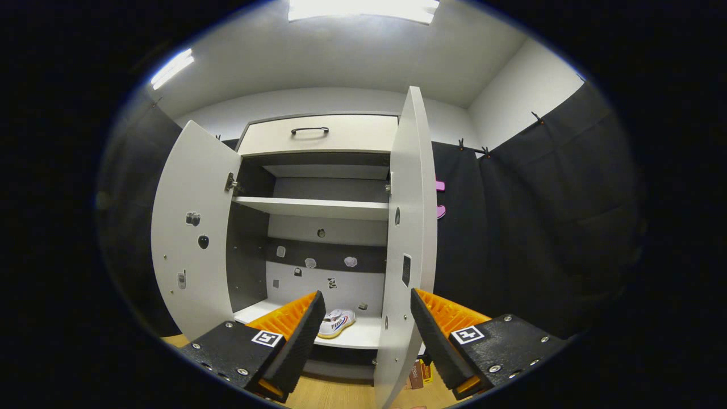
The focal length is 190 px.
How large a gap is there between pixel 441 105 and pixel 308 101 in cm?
151.9

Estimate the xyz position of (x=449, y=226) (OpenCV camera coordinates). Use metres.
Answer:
(0.411, 0.102, 0.799)

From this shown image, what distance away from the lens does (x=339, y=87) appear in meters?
1.685

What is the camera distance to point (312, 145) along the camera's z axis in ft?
1.544

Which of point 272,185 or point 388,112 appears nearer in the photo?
point 388,112

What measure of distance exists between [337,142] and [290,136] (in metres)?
0.158

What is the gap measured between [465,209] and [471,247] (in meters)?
0.222

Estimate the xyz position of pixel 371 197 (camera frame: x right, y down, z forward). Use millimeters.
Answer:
(29, -47, 715)

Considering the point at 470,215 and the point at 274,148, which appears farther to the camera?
the point at 470,215

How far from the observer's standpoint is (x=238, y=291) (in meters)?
0.443

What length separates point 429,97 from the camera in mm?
1596

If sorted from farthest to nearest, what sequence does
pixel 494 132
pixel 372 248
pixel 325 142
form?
pixel 494 132 → pixel 372 248 → pixel 325 142

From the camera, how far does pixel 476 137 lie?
149.0 cm

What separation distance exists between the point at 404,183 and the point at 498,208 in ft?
2.698

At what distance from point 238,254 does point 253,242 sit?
98 millimetres

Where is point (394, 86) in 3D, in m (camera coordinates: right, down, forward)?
(0.332, -1.534, 1.535)

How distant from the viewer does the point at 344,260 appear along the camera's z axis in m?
0.677

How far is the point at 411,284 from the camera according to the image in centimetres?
17.7

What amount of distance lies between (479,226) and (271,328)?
968 mm

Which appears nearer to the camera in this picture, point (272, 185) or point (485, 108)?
point (272, 185)

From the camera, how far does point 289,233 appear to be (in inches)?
27.15

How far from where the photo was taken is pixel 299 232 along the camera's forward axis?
0.694 meters

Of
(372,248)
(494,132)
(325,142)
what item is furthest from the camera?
(494,132)
